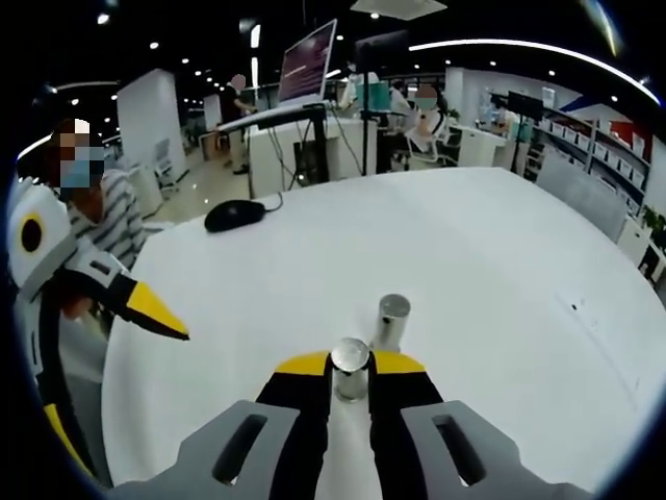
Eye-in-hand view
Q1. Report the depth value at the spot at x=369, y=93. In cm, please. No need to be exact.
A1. About 137 centimetres from the camera.

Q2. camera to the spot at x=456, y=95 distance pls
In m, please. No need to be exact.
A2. Roughly 3.47 metres.

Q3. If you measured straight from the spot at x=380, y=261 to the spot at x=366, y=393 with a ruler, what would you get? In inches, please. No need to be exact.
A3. About 6 inches apart.

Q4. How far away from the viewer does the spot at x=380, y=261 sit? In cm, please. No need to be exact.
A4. About 25 centimetres.

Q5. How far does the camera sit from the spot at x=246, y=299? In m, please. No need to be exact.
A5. Roughly 0.21 metres from the viewpoint.

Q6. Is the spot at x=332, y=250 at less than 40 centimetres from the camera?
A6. yep

